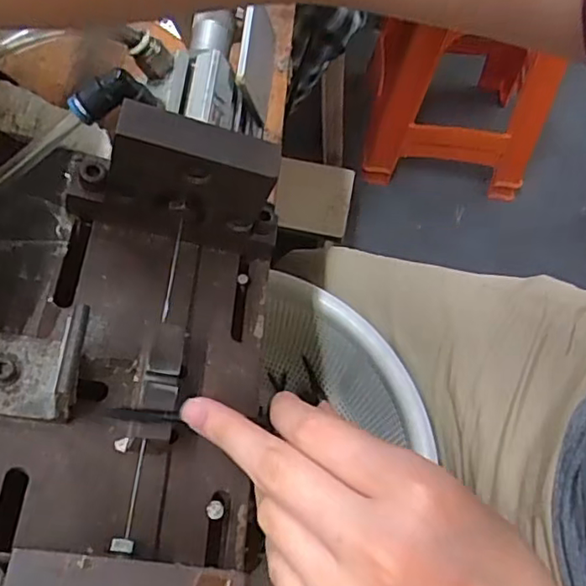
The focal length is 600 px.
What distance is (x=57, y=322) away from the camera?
27.2 cm

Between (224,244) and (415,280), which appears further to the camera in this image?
(415,280)

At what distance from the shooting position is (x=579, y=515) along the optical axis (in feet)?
1.202

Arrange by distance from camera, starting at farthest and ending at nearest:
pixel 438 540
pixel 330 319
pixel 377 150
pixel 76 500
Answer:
pixel 377 150
pixel 330 319
pixel 76 500
pixel 438 540

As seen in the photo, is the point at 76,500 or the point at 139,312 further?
the point at 139,312

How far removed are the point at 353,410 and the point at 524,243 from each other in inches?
34.93

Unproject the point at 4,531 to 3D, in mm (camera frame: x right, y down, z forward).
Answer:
(-113, 93, 233)

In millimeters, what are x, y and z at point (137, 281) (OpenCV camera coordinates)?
(-77, -6, 294)

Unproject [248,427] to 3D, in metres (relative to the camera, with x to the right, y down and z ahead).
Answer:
(-0.016, 0.049, 0.216)

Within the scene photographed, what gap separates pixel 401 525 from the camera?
0.566 feet

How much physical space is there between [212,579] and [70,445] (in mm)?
99

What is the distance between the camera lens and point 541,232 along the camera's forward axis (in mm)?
1309

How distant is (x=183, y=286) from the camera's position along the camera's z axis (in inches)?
11.85

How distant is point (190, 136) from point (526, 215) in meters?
1.182

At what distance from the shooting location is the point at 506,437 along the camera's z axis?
44.5 centimetres

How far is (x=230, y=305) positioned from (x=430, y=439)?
10.05 inches

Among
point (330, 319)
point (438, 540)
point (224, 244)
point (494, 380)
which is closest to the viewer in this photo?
point (438, 540)

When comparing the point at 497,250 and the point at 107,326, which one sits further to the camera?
the point at 497,250

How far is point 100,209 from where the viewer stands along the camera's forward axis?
0.951 ft

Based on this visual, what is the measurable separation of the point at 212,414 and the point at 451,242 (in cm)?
111.8

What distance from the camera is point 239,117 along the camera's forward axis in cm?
30.4

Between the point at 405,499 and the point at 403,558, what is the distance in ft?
0.052

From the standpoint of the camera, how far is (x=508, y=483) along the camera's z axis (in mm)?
432
